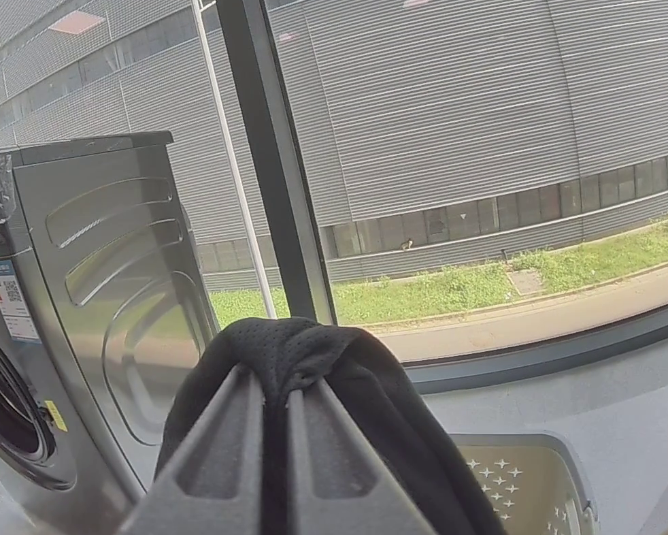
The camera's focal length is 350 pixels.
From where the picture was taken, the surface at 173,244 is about 0.627 m away.
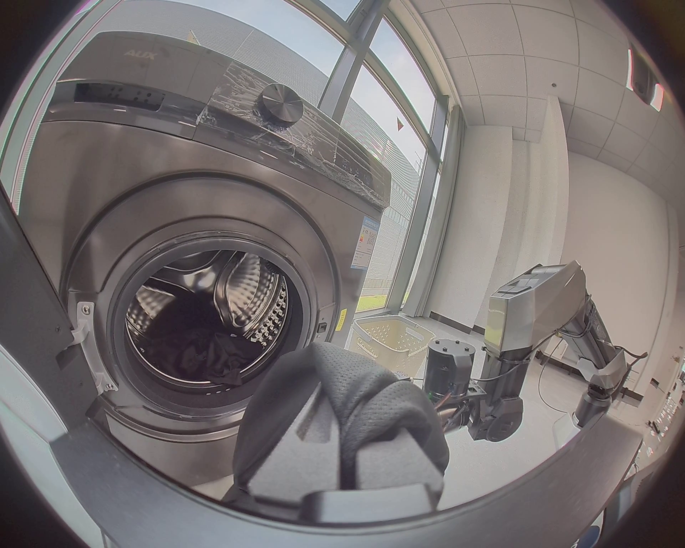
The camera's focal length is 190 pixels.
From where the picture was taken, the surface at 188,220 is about 0.165 m away.
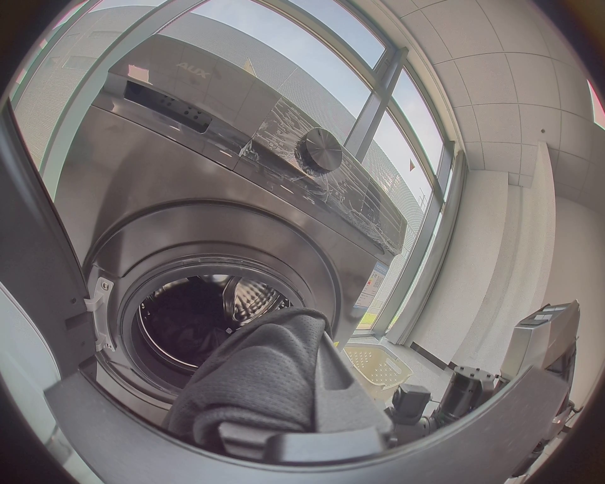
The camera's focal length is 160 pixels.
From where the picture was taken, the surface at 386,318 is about 1.699 m away.
